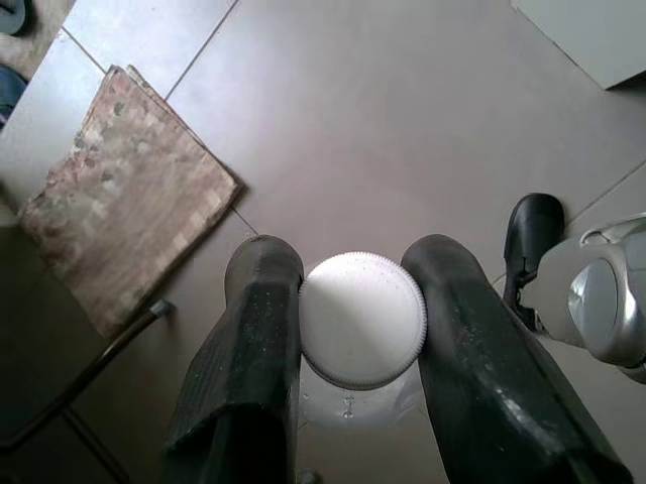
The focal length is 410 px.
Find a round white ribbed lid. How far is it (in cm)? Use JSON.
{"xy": [361, 318], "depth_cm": 8.0}
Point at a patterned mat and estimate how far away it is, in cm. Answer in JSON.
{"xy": [120, 192], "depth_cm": 74.3}
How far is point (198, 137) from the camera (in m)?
0.689
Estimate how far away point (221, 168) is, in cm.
68.3
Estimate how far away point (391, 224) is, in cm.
63.2
